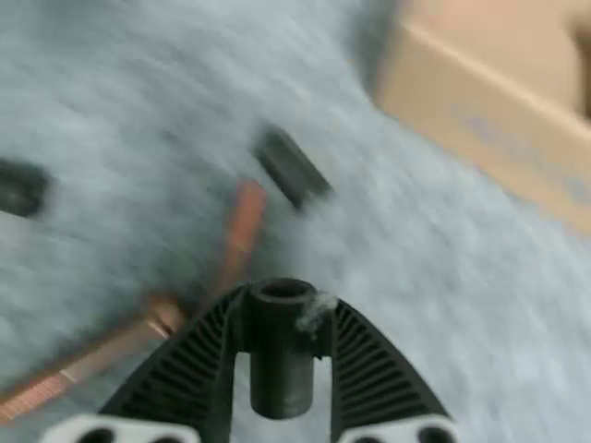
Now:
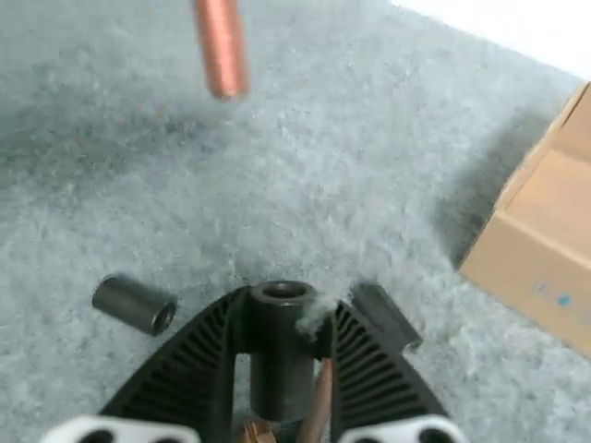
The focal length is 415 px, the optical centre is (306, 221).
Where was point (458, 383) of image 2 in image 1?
[373, 230]
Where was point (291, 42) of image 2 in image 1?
out of view
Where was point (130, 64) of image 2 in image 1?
out of view
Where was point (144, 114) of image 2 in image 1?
out of view
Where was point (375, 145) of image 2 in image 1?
out of view
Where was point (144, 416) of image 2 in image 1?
on the gripper
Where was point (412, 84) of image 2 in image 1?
out of view
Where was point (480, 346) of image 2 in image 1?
[398, 190]
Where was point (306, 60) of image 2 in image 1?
out of view
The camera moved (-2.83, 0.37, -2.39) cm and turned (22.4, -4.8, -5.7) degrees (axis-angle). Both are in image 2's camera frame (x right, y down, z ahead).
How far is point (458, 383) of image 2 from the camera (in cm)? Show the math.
In image 1: (373, 230)
Lens distortion: small
With the camera's turn undone = (373, 230) rotated by (-22.4, 4.8, 5.7) degrees = (408, 414)
Parallax in x = 408 - 458 = -50 px
Pixels from centre = 408 - 306 = 102 px
Depth = (focal length * move right - pixels from centre * move ahead) / parallax = (415 * (-2.83) - 102 * (-2.39)) / (-50) = (-1174.45 - (-243.78)) / (-50) = -930.67 / (-50) = 18.6 cm
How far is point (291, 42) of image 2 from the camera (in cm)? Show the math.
In image 1: out of view, so can't triangulate
Depth: about 37.7 cm
